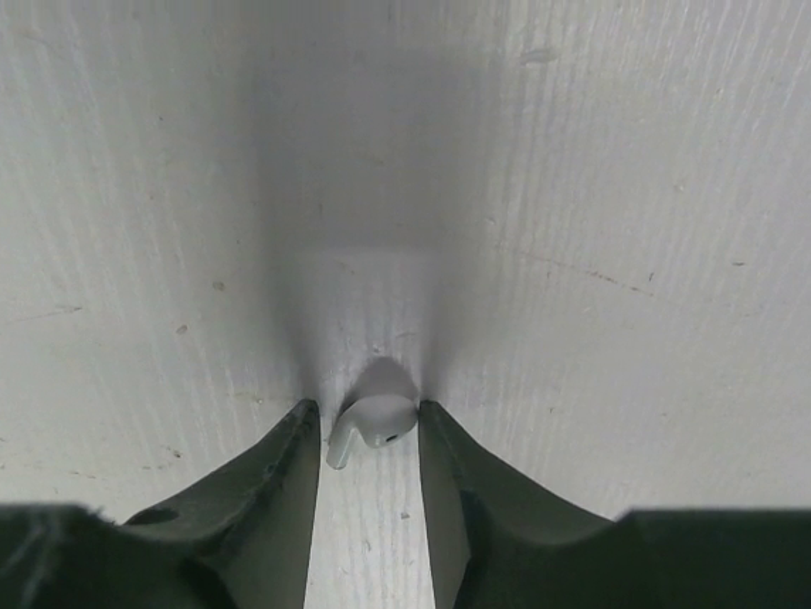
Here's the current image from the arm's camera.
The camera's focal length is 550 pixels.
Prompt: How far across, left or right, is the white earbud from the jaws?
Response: The lateral shift required before the jaws line up with the white earbud is 3 mm right.

